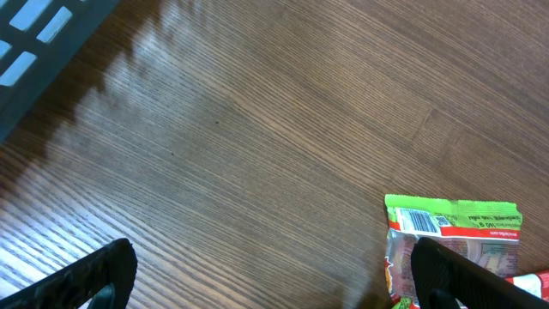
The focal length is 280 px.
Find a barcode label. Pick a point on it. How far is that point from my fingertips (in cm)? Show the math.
Where the fingertips would meet: at (272, 254), depth: about 9.5 cm
Barcode label: at (416, 220), depth: about 25.5 cm
Ahead = object depth - fingertip depth = 25.5 - 9.5 = 16.0 cm
Right of the fingertips: about 13.1 cm
Down from the fingertips: about 2.6 cm
Total distance = sqrt(ahead^2 + right^2 + down^2) = sqrt(16.0^2 + 13.1^2 + 2.6^2) = 20.8 cm
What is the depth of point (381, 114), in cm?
25.6
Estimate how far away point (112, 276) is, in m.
0.082
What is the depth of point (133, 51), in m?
0.235
